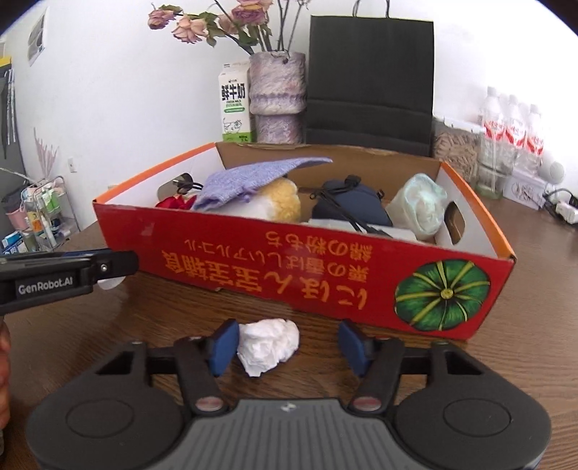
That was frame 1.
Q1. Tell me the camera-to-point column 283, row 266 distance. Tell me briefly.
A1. Its depth is about 16 centimetres.

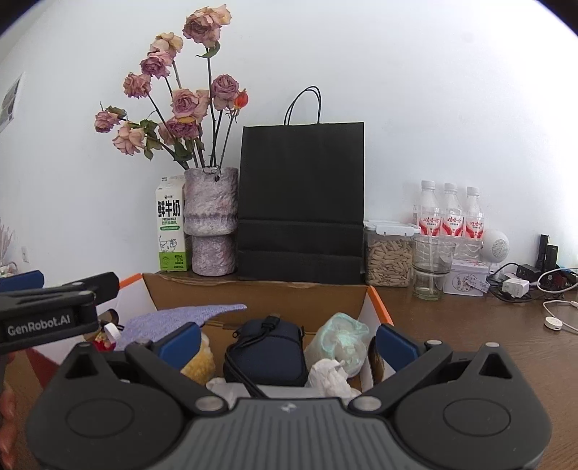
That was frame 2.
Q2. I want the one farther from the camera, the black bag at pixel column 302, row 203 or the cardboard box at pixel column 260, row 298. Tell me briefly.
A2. The black bag, it's more distant.

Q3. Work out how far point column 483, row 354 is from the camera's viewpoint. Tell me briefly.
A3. I'd say 7 centimetres.

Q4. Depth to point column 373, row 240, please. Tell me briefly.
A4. Approximately 51 centimetres.

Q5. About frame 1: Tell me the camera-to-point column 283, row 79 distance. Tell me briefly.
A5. Point column 283, row 79 sits about 46 centimetres away.

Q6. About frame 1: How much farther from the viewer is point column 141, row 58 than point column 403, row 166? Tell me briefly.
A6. Close to 31 centimetres.

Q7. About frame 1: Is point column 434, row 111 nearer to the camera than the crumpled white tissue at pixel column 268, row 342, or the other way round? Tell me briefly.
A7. The crumpled white tissue at pixel column 268, row 342 sits closer.

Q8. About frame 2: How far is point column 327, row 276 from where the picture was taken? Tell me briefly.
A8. I'd estimate 53 centimetres.

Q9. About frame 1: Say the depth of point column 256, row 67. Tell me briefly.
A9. It's roughly 46 centimetres from the lens.

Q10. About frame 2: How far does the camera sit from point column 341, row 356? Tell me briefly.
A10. 23 centimetres from the camera.

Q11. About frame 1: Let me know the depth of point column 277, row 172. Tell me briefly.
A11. About 22 centimetres from the camera.

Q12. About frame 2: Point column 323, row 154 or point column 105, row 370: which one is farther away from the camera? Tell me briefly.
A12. Point column 323, row 154, I'd say.

